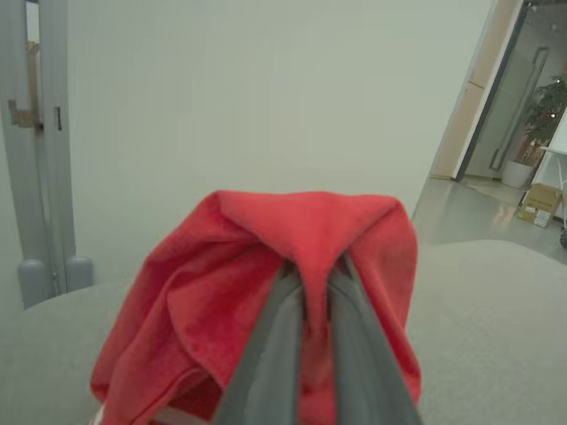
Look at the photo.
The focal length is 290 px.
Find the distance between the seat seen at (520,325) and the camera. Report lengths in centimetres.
38.0 cm from the camera.

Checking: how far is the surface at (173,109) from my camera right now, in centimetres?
About 53.7 cm.

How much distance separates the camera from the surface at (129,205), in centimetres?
Around 57.3 cm.

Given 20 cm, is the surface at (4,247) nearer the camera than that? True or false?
False.

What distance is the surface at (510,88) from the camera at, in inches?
The surface at (510,88) sits about 122.0 in away.

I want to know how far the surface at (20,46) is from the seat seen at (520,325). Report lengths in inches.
It's about 32.1 in.

